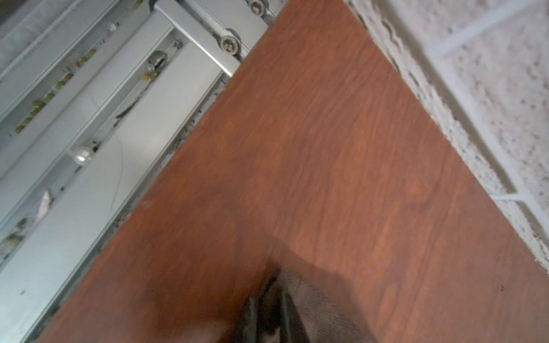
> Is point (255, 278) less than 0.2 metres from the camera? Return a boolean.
True
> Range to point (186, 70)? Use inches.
4.2 inches
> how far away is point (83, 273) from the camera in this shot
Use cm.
7.9 centimetres
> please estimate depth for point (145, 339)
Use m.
0.075 metres
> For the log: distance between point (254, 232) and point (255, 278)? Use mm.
20 millimetres
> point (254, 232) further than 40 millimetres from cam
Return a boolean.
True
